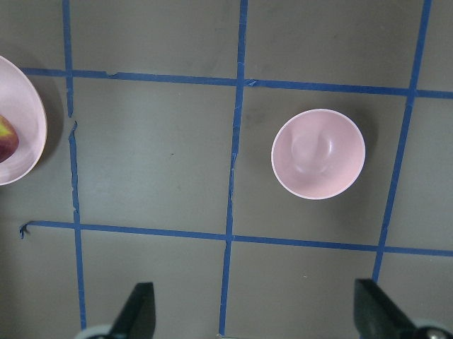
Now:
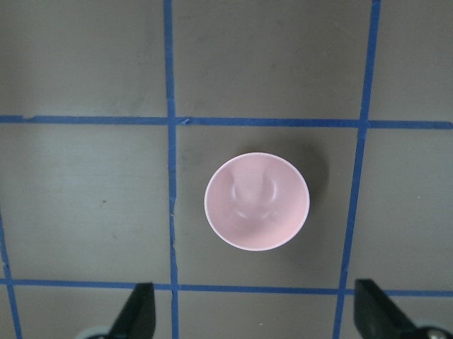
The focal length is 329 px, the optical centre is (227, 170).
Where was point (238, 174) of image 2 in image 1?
[297, 133]
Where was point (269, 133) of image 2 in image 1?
[327, 97]
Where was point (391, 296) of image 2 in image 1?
[425, 255]
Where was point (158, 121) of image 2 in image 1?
[227, 82]
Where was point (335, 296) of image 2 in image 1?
[375, 253]
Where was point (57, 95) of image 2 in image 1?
[140, 55]
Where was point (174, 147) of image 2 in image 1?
[240, 107]
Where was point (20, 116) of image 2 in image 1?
[104, 72]
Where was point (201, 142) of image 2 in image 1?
[265, 103]
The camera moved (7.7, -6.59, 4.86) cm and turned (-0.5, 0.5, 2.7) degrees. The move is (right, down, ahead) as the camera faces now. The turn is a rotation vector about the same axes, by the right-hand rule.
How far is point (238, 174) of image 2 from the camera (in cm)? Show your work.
Match in image 1: (297, 133)
Lens distortion: small
With the camera's turn undone = (297, 133) rotated by (0.5, -0.5, -2.7) degrees = (292, 127)
Disparity in x = 292 − 238 = 54 px
Pixels from centre = 292 − 227 = 65 px
Depth = (focal length × move right − pixels from centre × move ahead) / disparity = (329 × 7.7 − 65 × 4.86) / 54 = (2533.3 − 315.9) / 54 = 2217.4 / 54 = 41.1 cm
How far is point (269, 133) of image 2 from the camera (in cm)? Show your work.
Match in image 1: (327, 97)
Lens distortion: small
With the camera's turn undone = (327, 97) rotated by (0.5, -0.5, -2.7) degrees = (320, 90)
Disparity in x = 320 − 269 = 51 px
Pixels from centre = 320 − 227 = 93 px
Depth = (focal length × move right − pixels from centre × move ahead) / disparity = (329 × 7.7 − 93 × 4.86) / 51 = (2533.3 − 451.98) / 51 = 2081.32 / 51 = 40.8 cm
